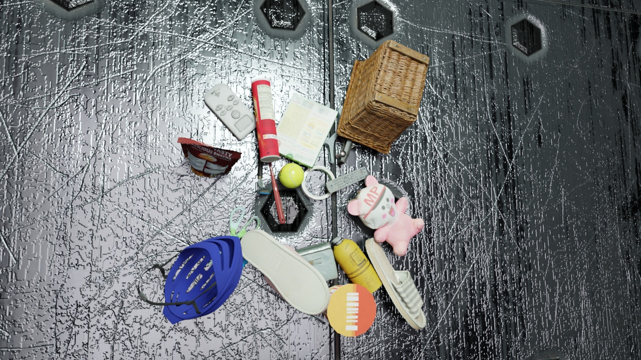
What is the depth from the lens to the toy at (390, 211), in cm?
124.0
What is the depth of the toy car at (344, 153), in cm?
125.7
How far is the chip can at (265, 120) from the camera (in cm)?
118.9
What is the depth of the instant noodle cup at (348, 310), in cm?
116.3
